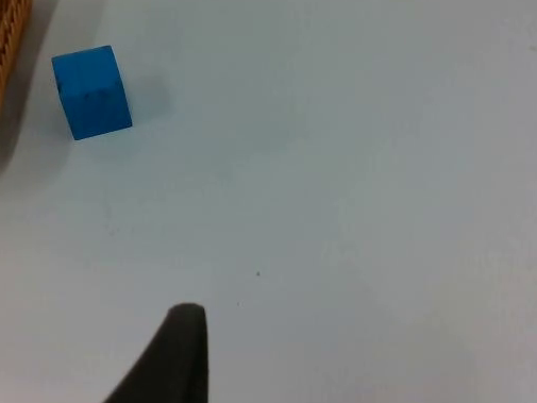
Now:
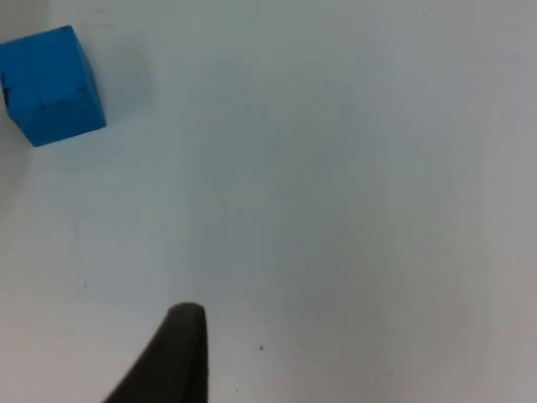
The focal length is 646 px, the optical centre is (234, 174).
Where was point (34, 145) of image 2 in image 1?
[75, 138]
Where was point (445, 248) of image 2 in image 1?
[408, 202]
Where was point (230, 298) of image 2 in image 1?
[232, 239]
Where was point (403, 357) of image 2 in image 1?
[378, 278]
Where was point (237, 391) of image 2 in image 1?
[239, 305]
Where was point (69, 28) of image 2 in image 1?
[109, 47]
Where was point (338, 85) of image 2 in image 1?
[317, 97]
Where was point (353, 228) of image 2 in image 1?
[333, 190]
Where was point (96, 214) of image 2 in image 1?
[123, 184]
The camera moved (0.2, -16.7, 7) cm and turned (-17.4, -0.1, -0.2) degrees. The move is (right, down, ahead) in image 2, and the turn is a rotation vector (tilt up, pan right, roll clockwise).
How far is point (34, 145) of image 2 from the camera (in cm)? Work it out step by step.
Same point in image 1: (75, 138)
Lens distortion: small
Corrected for the turn = (75, 138) rotated by (17.4, 0.1, 0.2) degrees = (66, -69)
Parallax in y = -69 − 145 = -214 px
Pixels from centre = -69 − 174 = -243 px
Depth = (focal length × move down − pixels from centre × move ahead) / parallax = (646 × (-16.7) − (-243) × 7) / (-214) = (-10788.2 − (-1701)) / (-214) = -9087.2 / (-214) = 42.5 cm
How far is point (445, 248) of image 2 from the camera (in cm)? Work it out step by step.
Same point in image 1: (408, 202)
Lens distortion: small
Corrected for the turn = (408, 202) rotated by (17.4, 0.1, 0.2) degrees = (415, 3)
Parallax in y = 3 − 248 = -245 px
Pixels from centre = 3 − 174 = -171 px
Depth = (focal length × move down − pixels from centre × move ahead) / parallax = (646 × (-16.7) − (-171) × 7) / (-245) = (-10788.2 − (-1197)) / (-245) = -9591.2 / (-245) = 39.1 cm
